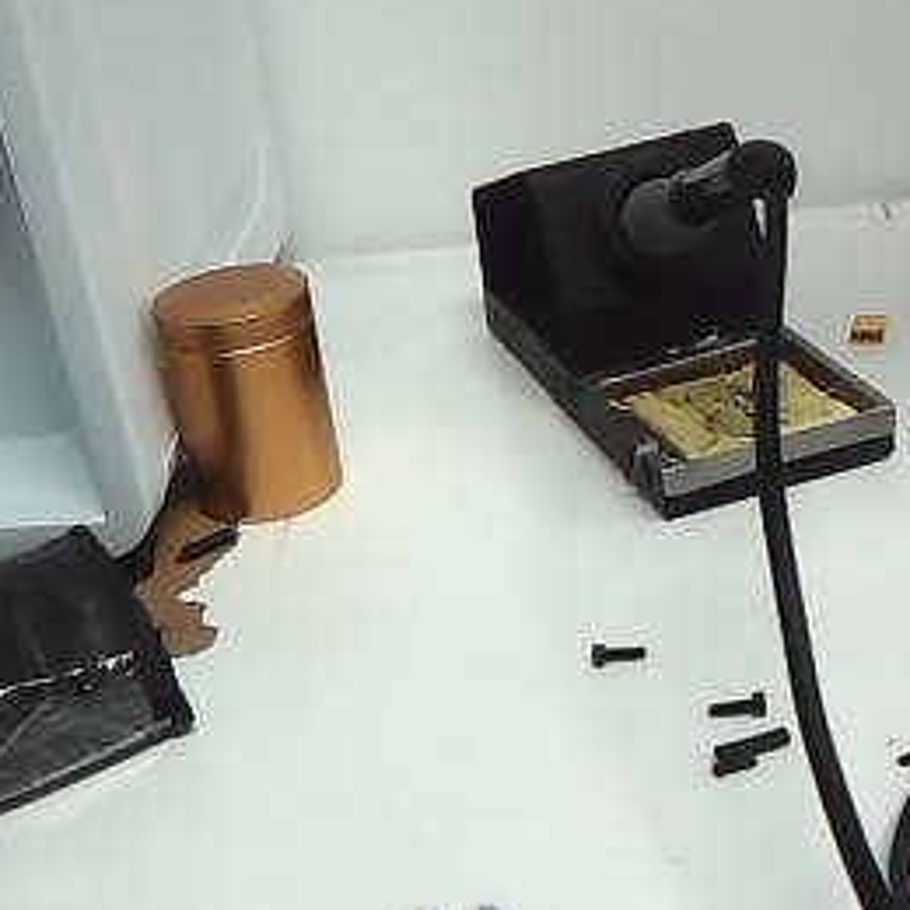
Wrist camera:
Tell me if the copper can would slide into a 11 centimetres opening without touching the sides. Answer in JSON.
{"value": true}

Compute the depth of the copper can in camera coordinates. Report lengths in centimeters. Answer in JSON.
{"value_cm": 44.7}

